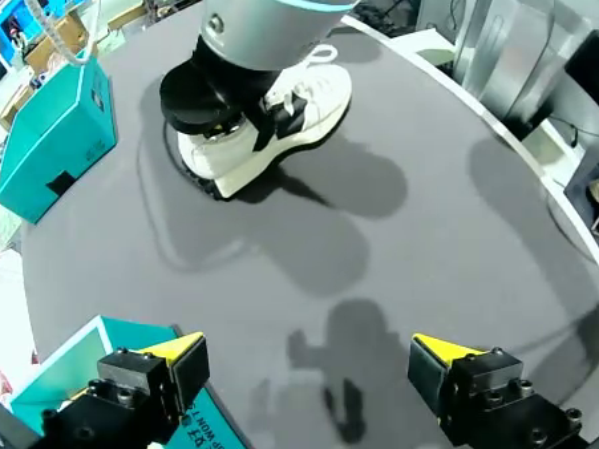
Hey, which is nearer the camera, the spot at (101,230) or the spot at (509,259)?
The spot at (509,259)

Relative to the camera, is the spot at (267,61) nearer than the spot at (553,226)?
Yep

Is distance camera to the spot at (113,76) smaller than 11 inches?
Nope

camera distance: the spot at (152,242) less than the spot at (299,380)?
Nope

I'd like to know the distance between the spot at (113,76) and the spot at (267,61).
Around 30.7 inches

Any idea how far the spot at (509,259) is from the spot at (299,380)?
Around 12.9 inches

